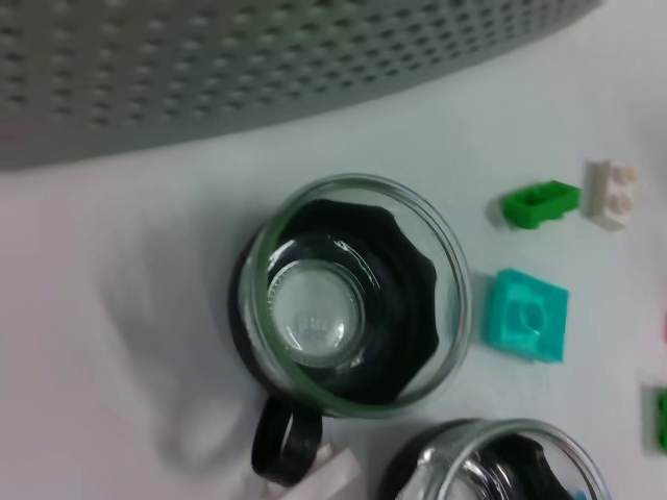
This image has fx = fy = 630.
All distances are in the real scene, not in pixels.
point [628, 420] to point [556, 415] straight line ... 4 cm
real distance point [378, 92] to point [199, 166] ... 7 cm
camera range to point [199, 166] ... 23 cm
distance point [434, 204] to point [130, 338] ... 14 cm
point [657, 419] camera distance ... 30 cm
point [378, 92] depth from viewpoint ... 24 cm
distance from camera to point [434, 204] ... 27 cm
